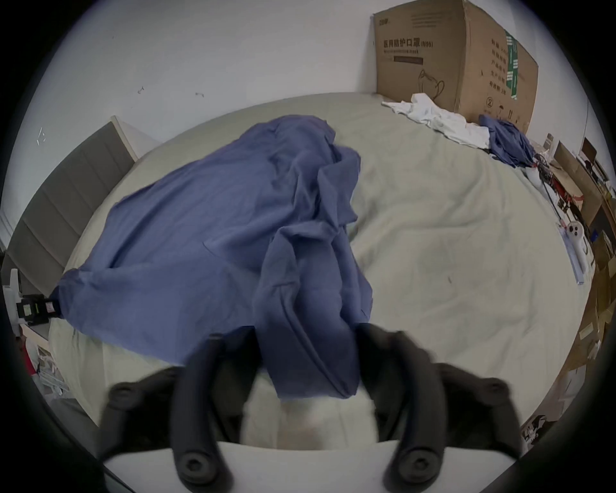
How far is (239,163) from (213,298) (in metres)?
0.218

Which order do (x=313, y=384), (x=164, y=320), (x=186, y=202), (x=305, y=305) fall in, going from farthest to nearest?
(x=186, y=202), (x=164, y=320), (x=305, y=305), (x=313, y=384)

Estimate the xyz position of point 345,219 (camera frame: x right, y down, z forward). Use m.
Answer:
(0.035, -0.026, 0.167)

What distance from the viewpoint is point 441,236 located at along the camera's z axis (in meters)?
0.151

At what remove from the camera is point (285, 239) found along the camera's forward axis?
0.134 m

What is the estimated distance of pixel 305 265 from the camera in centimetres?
12.6

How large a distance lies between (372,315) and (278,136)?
0.291 meters

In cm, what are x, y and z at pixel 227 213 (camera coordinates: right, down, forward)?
(-9.7, -4.0, 20.5)

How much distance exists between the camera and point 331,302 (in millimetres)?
111

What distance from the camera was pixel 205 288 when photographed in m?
0.146

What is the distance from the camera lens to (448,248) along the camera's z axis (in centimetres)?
14.3

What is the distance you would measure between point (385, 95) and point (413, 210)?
86.4cm

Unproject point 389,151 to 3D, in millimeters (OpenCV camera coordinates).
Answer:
(134, -157, 254)

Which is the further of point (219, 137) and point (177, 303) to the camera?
point (219, 137)

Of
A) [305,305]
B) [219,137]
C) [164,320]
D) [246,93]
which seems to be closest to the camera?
[305,305]

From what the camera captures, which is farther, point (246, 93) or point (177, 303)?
point (246, 93)

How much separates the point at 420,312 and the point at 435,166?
23.8 cm

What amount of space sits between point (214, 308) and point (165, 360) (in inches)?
3.12

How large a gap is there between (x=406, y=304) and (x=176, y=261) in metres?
0.236

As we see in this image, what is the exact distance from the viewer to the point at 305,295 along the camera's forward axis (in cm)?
11.3

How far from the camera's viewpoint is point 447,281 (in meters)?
0.125

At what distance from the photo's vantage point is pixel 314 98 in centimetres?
58.3
